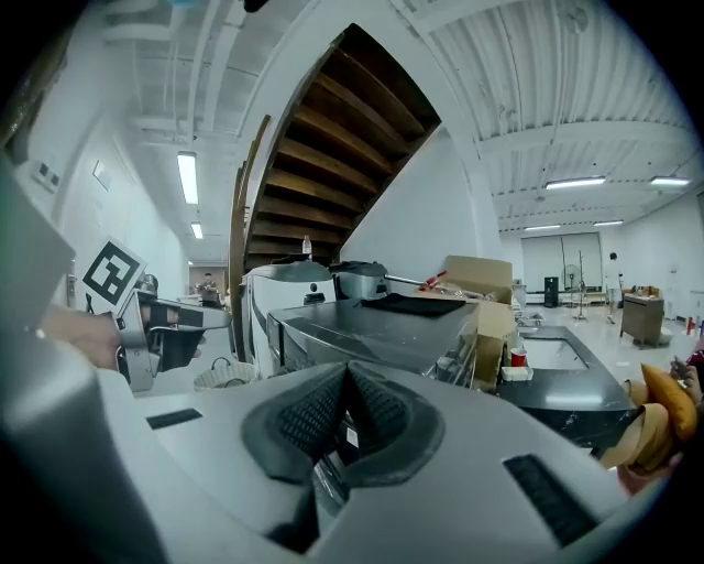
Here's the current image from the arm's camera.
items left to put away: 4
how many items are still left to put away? 4 items
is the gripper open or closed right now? partly open, tips close together
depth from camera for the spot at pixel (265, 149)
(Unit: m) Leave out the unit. 1.24
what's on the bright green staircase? the staircase isn't green, it's dark brown.
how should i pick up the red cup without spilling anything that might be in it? grip gently and keep upright
